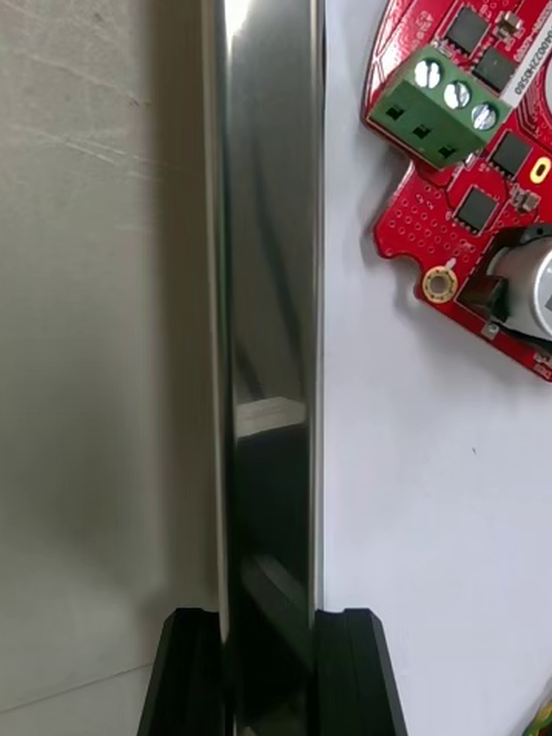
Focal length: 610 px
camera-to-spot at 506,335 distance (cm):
11.4
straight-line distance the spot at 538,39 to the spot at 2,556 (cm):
12.3
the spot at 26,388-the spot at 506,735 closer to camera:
spot at 26,388
